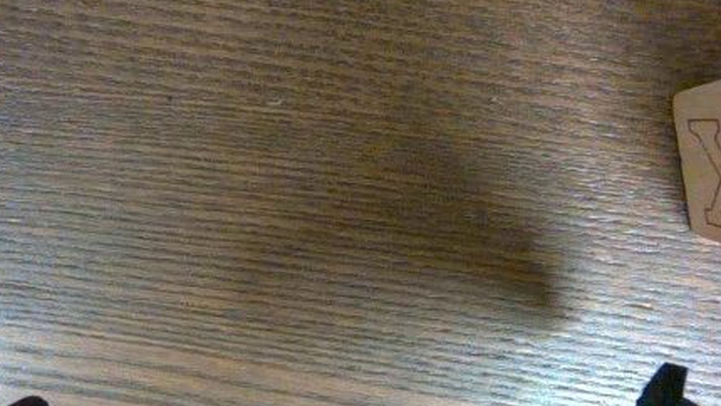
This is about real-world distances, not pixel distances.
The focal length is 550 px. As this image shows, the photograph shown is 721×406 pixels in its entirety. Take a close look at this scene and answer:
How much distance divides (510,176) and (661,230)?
3.3 cm

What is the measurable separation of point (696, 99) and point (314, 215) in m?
0.074

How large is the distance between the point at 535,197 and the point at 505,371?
39mm

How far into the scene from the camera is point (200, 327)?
0.382ft

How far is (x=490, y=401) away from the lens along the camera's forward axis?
0.121 meters

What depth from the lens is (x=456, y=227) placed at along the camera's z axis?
0.113m

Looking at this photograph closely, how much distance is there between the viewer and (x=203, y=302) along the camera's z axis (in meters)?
0.116

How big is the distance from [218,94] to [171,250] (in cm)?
3.4

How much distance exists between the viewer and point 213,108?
0.356ft

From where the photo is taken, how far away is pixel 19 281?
11.4cm

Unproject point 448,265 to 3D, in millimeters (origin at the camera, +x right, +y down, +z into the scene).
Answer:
(18, 13, 115)

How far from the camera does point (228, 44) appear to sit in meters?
0.106

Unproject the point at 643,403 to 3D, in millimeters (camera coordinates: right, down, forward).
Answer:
(47, 33, 92)

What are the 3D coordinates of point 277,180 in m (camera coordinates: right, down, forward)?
(-0.017, -0.005, 0.111)

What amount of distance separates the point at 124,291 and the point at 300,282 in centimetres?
3.9

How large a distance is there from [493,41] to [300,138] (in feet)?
0.136

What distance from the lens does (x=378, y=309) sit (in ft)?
0.382

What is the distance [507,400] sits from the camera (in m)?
0.120
